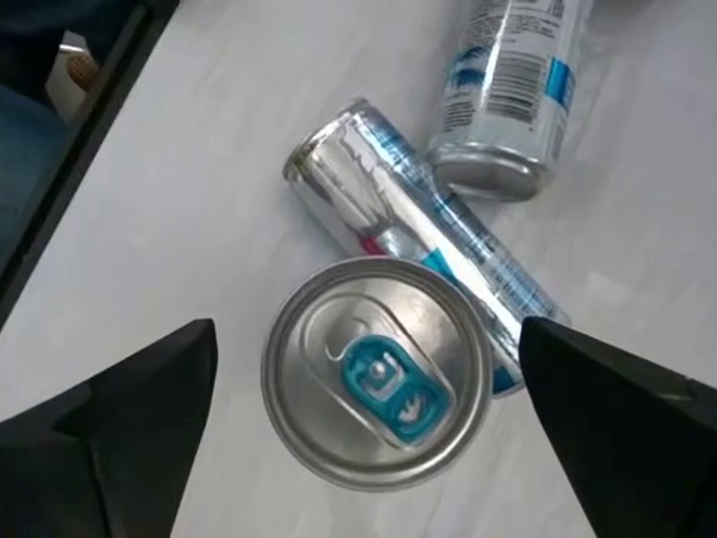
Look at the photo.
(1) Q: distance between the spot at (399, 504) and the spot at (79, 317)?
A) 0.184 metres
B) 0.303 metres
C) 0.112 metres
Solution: A
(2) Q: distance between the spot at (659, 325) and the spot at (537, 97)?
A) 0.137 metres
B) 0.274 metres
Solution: A
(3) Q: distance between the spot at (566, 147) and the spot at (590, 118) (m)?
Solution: 0.021 metres
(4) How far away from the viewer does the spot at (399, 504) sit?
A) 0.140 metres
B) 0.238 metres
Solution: B
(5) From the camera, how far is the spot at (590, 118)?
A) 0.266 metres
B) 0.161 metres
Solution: A
